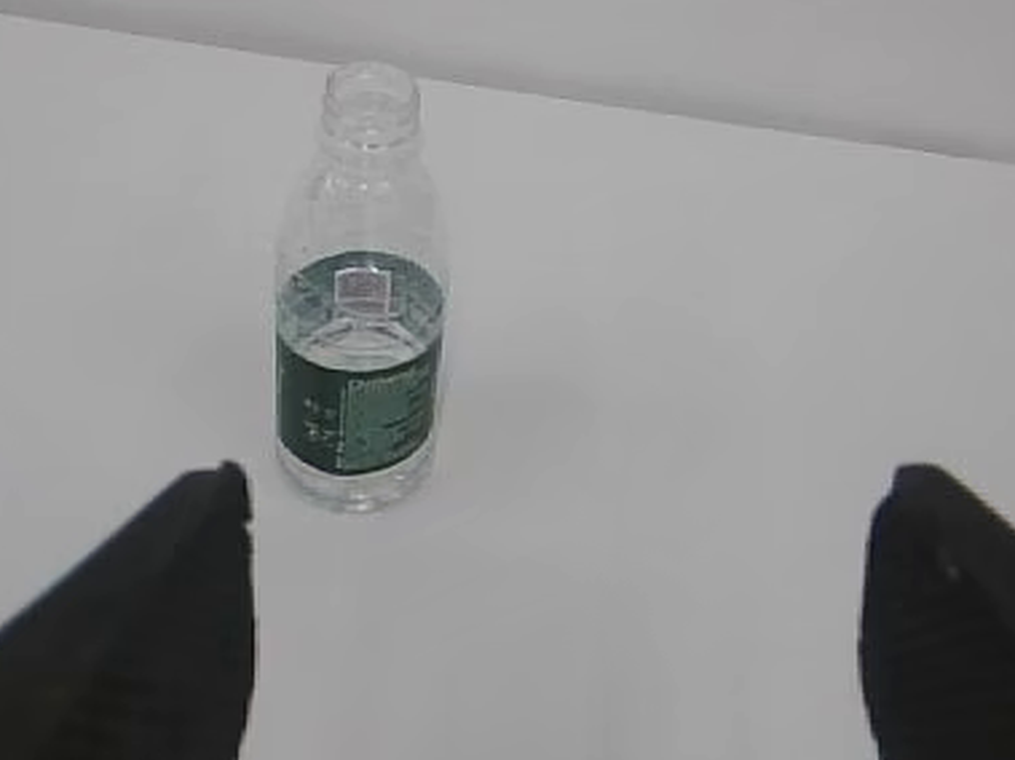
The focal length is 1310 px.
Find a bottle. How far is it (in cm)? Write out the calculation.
Pixel: (360, 298)
Edge pixels: (277, 289), (443, 289)
Span in pixels = 443 - 277 = 166 px
Real span ~ 5.4 cm
Distance = focal length * real span / span in pixels = 1310 * 5.4 / 166 = 42.6 cm
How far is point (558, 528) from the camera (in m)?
0.491
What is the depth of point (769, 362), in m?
0.573
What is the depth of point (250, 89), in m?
0.675
